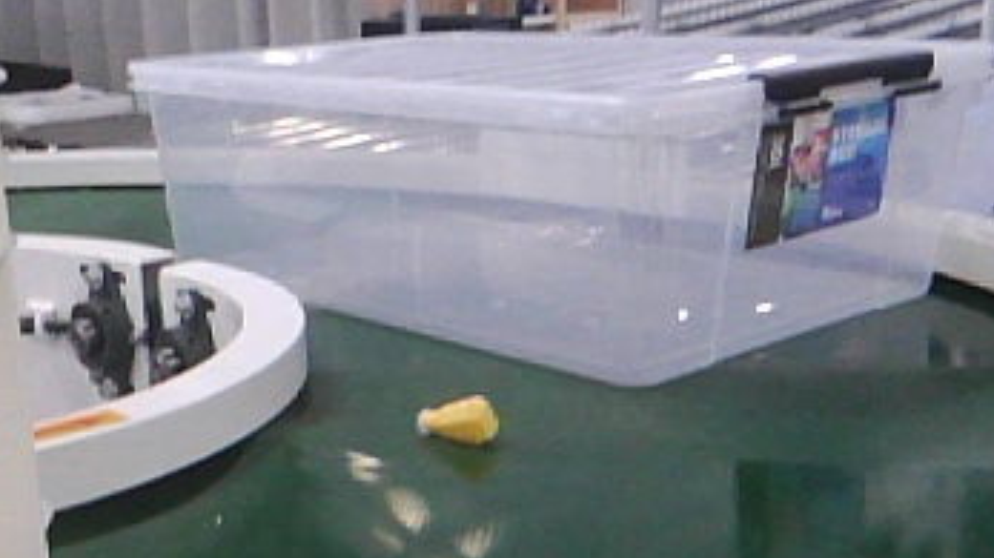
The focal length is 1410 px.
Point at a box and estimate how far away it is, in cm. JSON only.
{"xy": [548, 198], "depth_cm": 83.9}
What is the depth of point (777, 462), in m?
0.71
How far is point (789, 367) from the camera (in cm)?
86.1
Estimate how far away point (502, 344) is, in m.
0.92
